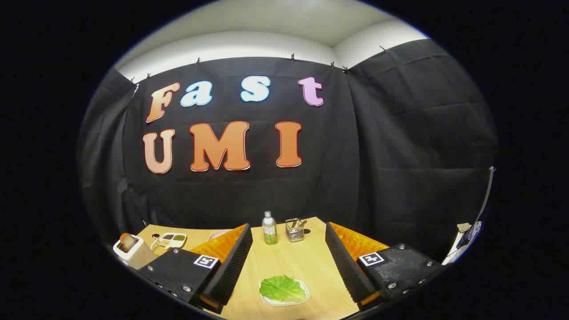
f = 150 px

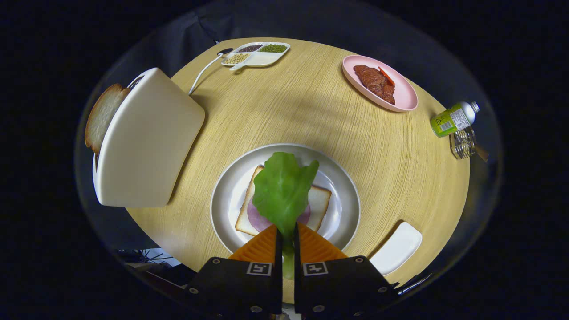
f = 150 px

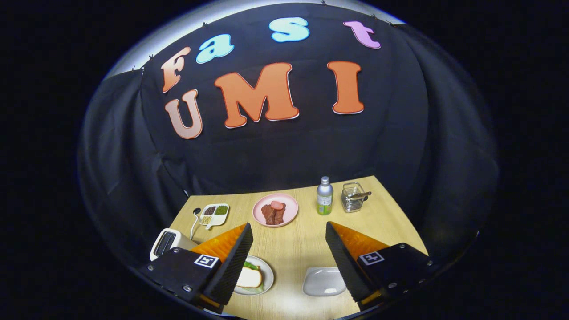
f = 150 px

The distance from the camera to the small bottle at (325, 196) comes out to 48.1 cm.
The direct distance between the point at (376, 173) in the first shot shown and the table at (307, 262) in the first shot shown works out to 71.6 cm.
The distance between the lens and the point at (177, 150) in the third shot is 80.8 cm.
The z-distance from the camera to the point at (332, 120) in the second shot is 23.2 cm.
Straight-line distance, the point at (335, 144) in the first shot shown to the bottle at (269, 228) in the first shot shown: 69.0 cm.
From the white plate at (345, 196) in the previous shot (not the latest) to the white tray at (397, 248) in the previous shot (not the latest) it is 18.5 cm.
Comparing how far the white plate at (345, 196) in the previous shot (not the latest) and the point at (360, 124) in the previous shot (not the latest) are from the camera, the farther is the point at (360, 124) in the previous shot (not the latest).
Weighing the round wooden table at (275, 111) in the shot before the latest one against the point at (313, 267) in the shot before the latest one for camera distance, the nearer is the point at (313, 267) in the shot before the latest one.
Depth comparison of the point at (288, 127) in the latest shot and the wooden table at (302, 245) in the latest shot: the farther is the point at (288, 127) in the latest shot.
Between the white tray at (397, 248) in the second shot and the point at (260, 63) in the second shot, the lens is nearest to the white tray at (397, 248) in the second shot.
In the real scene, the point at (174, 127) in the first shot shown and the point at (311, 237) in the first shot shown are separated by 107.0 cm, point to point.
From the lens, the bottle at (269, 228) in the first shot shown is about 55.0 cm away.
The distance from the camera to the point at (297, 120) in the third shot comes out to 63.4 cm.
